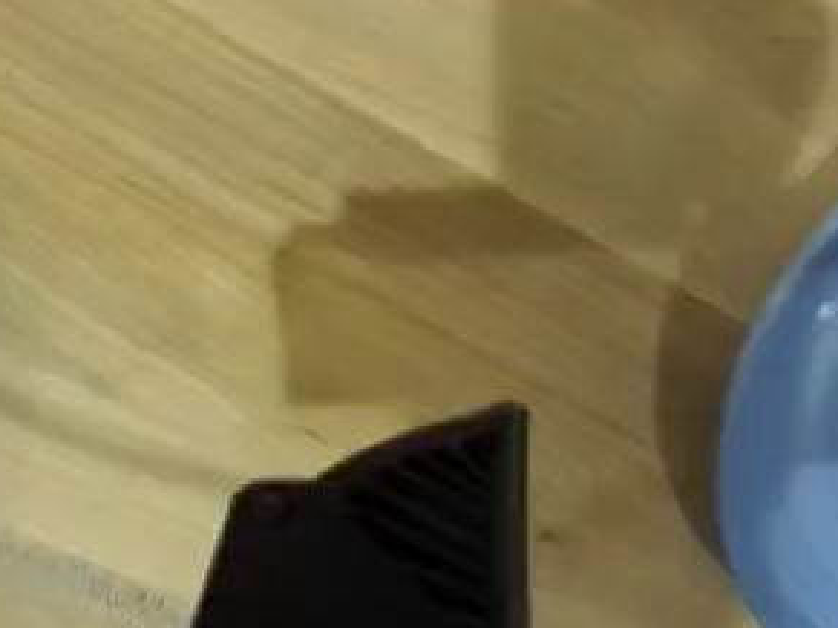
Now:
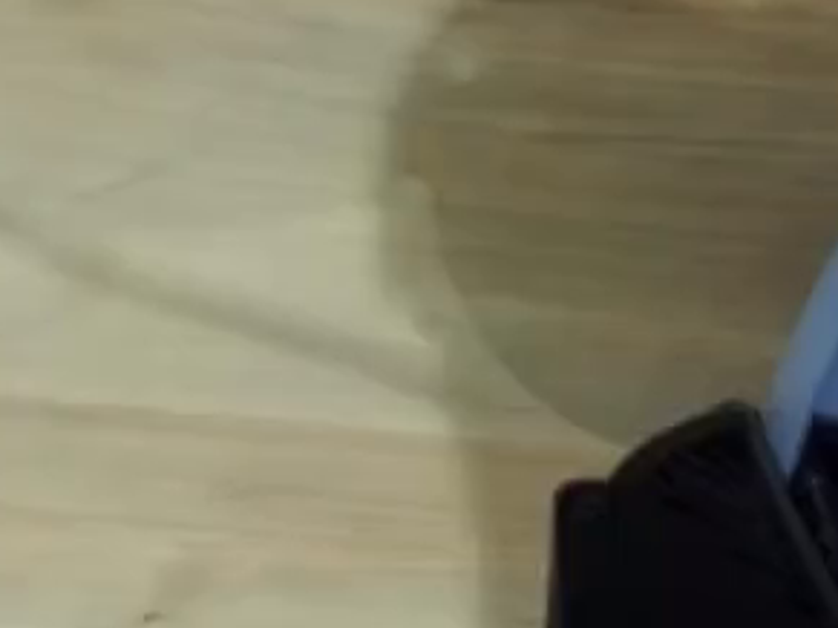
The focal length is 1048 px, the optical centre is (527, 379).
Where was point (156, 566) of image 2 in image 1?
[589, 477]
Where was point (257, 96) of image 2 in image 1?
out of view
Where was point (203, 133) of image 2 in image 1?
out of view
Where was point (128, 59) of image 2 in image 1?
out of view
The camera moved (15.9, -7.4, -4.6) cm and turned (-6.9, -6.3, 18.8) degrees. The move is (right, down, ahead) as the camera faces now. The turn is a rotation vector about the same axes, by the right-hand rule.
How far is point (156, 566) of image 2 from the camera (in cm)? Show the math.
In image 1: (589, 477)
Lens distortion: small
With the camera's turn undone = (589, 477) rotated by (6.9, 6.3, -18.8) degrees = (712, 309)
Parallax in x = 712 - 156 = 556 px
Pixels from centre = 712 - 527 = 185 px
Depth = (focal length * move right - pixels from centre * move ahead) / parallax = (1048 * 15.9 - 185 * (-4.6)) / 556 = (16663.2 - (-851)) / 556 = 17514.2 / 556 = 31.5 cm
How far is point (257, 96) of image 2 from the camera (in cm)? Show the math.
In image 1: out of view, so can't triangulate
Depth by eye ~ 25.2 cm
